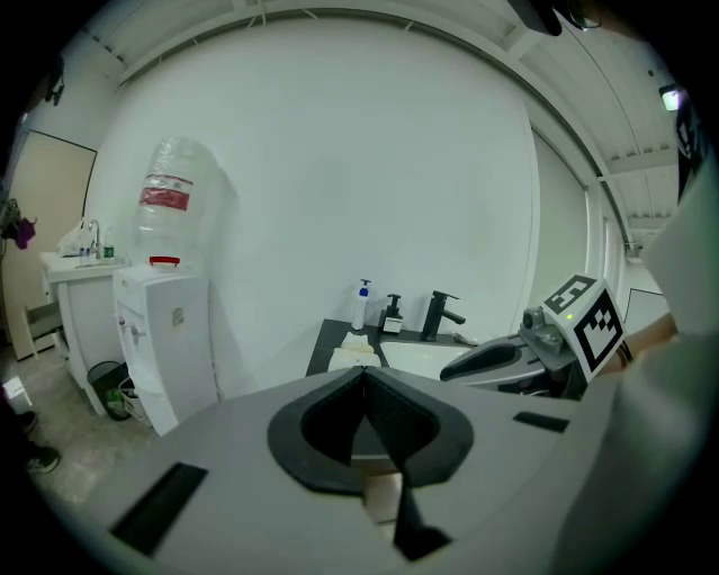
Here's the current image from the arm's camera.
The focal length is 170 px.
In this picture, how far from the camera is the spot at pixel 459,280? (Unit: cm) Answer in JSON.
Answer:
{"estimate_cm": 65.5}
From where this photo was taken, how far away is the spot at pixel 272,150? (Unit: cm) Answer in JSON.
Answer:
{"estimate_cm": 51.4}
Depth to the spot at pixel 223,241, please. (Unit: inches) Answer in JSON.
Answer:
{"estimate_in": 21.6}
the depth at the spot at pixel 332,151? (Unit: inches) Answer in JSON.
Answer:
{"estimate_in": 21.2}
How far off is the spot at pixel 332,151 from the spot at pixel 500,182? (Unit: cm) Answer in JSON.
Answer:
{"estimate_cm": 79.8}
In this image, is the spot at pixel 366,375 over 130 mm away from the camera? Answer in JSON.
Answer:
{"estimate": false}
